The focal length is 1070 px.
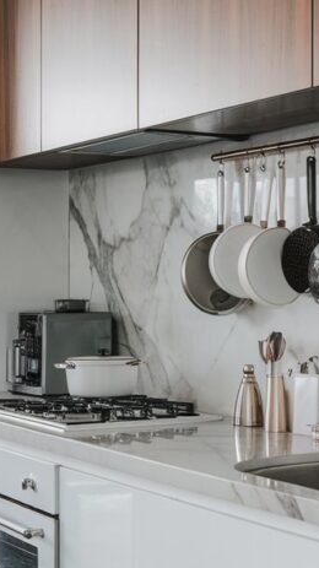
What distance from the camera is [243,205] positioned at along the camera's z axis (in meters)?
2.90

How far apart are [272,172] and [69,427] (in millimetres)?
851

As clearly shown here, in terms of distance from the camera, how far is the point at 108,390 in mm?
3092

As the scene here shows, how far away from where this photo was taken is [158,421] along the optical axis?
2.72 m

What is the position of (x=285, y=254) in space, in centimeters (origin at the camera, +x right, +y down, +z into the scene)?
(31, -7, 269)

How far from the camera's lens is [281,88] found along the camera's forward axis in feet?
7.14

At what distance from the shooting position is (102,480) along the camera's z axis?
7.53 ft

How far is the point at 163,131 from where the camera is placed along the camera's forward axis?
9.12 ft

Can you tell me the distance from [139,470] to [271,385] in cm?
58

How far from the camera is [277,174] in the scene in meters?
2.77

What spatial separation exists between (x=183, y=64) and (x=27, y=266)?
141cm

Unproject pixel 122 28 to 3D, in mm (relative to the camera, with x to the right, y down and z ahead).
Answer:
(-96, -657, 2769)

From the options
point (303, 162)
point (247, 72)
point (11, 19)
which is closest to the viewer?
point (247, 72)

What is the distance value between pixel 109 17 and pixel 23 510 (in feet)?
4.23

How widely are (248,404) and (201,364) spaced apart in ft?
1.35

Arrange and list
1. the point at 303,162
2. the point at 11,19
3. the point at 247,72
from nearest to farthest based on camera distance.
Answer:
the point at 247,72
the point at 303,162
the point at 11,19

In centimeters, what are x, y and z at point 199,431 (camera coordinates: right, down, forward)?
(10, 36, 259)

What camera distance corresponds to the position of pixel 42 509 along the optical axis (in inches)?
100

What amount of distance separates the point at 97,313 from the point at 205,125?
0.98 m

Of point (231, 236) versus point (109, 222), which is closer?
point (231, 236)

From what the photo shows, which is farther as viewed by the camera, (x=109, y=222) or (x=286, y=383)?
(x=109, y=222)

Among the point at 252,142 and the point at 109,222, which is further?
the point at 109,222

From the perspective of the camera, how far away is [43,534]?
2.52 m
